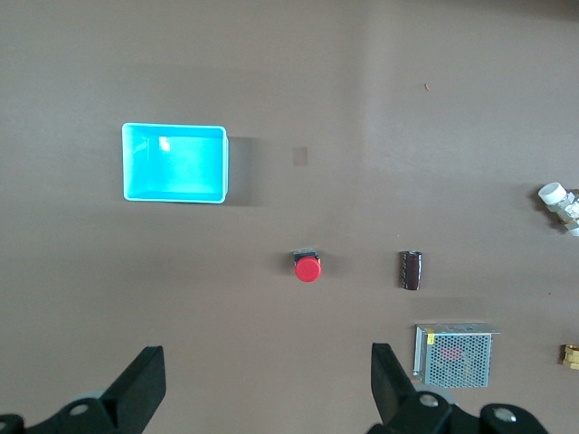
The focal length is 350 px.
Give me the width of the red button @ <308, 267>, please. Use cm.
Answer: 3.9 cm.
